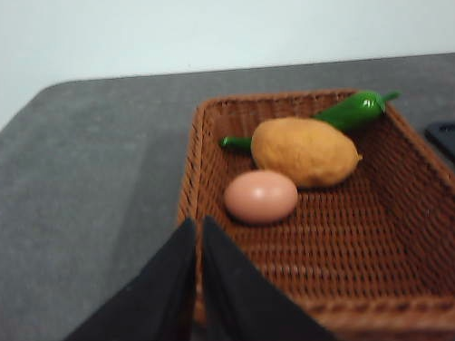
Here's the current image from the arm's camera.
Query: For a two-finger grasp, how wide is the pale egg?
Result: 5.9 centimeters.
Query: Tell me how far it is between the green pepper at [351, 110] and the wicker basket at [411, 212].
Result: 11.7 centimeters.
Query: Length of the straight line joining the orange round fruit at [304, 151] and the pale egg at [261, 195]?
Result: 5.8 centimeters.
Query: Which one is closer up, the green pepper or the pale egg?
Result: The pale egg.
